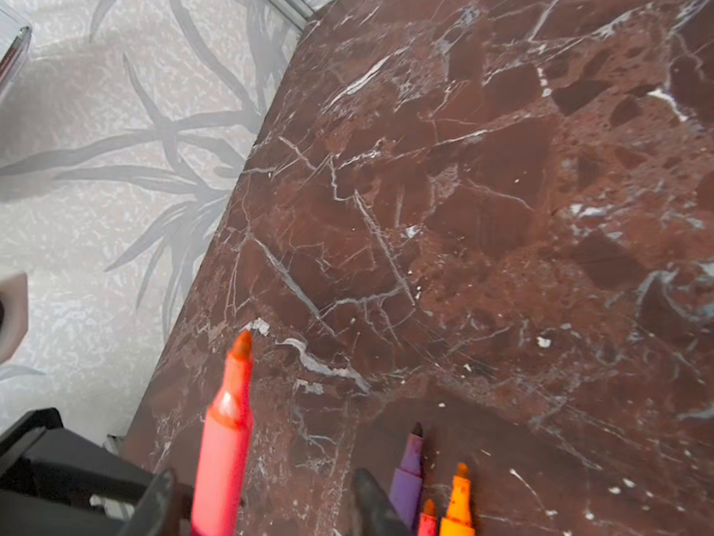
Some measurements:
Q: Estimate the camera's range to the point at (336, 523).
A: 28.8 centimeters
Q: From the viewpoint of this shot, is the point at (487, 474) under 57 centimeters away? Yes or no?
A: yes
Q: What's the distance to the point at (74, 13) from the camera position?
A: 50.8 centimeters
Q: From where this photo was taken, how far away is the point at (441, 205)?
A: 33.6 centimeters
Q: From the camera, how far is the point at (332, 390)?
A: 33.5 centimeters
